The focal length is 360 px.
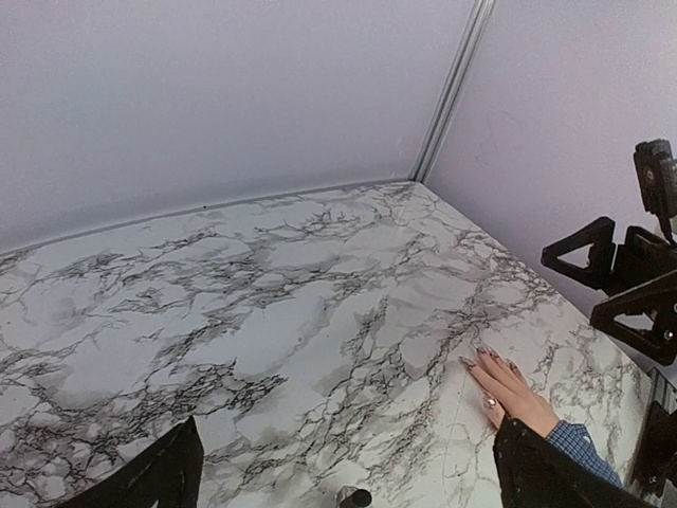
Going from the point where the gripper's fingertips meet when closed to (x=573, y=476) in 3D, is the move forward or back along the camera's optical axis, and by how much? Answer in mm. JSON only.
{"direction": "back", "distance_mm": 36}

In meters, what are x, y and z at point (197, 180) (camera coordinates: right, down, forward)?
(-0.240, -0.131, 0.537)

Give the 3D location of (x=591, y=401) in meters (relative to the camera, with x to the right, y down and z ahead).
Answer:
(0.369, 0.210, 0.419)

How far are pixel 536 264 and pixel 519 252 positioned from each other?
4.8 cm

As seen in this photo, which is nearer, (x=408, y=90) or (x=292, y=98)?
(x=292, y=98)

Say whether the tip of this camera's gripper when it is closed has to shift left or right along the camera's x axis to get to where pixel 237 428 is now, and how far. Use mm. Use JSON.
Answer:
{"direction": "left", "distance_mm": 100}

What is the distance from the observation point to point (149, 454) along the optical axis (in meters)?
0.070

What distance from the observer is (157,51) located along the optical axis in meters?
0.370

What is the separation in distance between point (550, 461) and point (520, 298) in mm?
572

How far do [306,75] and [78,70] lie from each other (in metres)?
0.353

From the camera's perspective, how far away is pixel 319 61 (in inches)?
20.98

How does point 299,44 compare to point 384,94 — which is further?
point 384,94

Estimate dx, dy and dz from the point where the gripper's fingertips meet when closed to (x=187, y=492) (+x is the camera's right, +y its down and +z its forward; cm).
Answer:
(-4.6, 1.3, -1.3)

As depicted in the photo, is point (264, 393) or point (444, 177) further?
point (444, 177)

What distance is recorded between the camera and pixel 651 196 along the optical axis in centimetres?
19.3

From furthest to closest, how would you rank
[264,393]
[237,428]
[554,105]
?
1. [554,105]
2. [264,393]
3. [237,428]

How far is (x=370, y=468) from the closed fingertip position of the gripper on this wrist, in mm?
248

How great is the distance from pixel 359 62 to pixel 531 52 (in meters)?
0.375

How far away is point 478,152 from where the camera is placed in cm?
76.0

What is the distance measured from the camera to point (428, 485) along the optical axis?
29.2 cm

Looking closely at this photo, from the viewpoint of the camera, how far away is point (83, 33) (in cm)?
29.1

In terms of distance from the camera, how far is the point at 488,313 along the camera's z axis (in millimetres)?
520

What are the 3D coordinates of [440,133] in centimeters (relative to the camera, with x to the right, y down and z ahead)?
(23.2, -30.9, 81.2)

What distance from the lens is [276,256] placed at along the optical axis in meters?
0.497

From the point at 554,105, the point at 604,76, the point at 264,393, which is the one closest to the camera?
the point at 264,393

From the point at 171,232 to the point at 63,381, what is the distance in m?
0.269

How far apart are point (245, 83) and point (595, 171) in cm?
65.0
